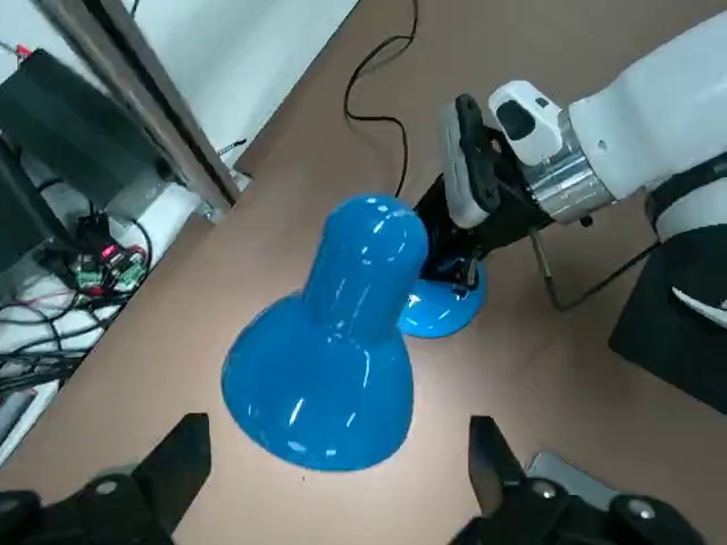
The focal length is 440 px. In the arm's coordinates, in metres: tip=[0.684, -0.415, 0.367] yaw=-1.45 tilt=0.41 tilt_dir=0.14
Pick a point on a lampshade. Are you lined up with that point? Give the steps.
Lampshade: pixel (335, 363)
Where the gripper would land: (351, 418)
Offset right in the picture ~ -0.008 m
Offset up in the picture ~ 0.026 m
Picture right, in the arm's axes = (cos(yaw), sin(yaw)) = (cos(-1.45), sin(-1.45)) = (0.121, -0.993)
Picture up, in the arm's axes = (-sin(yaw), cos(yaw)) = (0.993, 0.121)
Move = offset right * picture right + offset up * picture up = -0.008 * (0.121, -0.993) + 0.026 * (0.993, 0.121) = (0.025, 0.011) m
Goal = tip + move = (0.684, -0.415) + (0.025, 0.011) = (0.709, -0.404) m
Length of the move = sqrt(0.025**2 + 0.011**2) = 0.027 m
Lined up (within 0.02 m)? 0.027 >= 0.02, so no
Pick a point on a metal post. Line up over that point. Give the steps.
Metal post: pixel (149, 102)
Where the gripper would land: (351, 418)
Offset right in the picture ~ -0.176 m
Offset up in the picture ~ 0.248 m
Picture right, in the arm's axes = (cos(yaw), sin(yaw)) = (cos(-1.45), sin(-1.45)) = (0.121, -0.993)
Picture up, in the arm's axes = (-sin(yaw), cos(yaw)) = (0.993, 0.121)
Move = offset right * picture right + offset up * picture up = -0.176 * (0.121, -0.993) + 0.248 * (0.993, 0.121) = (0.225, 0.205) m
Goal = tip + move = (0.684, -0.415) + (0.225, 0.205) = (0.909, -0.210) m
Length of the move = sqrt(0.225**2 + 0.205**2) = 0.304 m
Lined up already (within 0.02 m)? 0.304 >= 0.02, so no
